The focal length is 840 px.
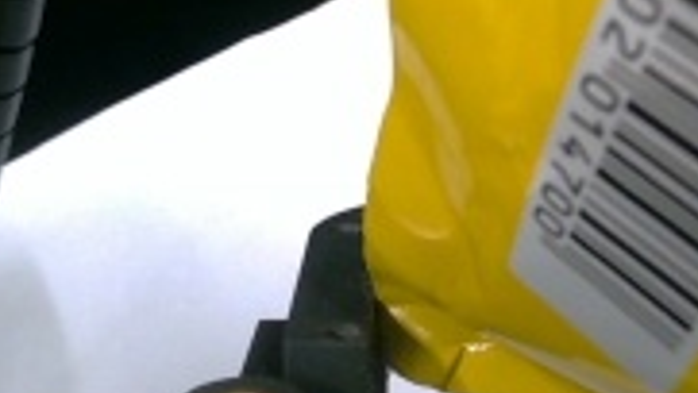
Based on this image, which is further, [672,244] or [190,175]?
[190,175]

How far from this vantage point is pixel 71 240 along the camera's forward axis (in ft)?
1.150

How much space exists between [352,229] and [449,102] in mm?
44

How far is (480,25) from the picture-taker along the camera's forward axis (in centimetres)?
6.4

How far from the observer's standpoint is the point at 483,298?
7.5 centimetres

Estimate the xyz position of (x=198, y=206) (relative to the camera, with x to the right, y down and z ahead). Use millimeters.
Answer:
(-60, 4, 346)

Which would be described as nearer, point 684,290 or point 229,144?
point 684,290

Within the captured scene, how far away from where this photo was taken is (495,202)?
0.069m

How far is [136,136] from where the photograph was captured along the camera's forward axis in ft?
1.289

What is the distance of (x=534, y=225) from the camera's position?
66mm

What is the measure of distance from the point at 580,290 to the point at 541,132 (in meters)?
0.013

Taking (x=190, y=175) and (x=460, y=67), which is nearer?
(x=460, y=67)

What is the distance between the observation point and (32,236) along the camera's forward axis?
1.176ft

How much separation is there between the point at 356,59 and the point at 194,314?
0.152 metres

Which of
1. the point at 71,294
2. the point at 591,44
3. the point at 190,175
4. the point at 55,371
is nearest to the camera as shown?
the point at 591,44

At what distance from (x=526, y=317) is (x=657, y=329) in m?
0.013

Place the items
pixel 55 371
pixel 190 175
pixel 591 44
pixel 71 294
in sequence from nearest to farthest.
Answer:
pixel 591 44 → pixel 55 371 → pixel 71 294 → pixel 190 175

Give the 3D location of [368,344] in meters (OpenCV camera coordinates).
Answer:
(0.002, 0.015, 0.082)

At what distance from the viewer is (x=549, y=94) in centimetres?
6.1

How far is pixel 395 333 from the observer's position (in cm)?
8.8

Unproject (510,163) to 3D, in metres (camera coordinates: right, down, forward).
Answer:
(0.013, -0.003, 0.066)

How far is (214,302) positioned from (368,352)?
23.0cm

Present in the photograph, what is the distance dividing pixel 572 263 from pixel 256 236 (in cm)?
26.4
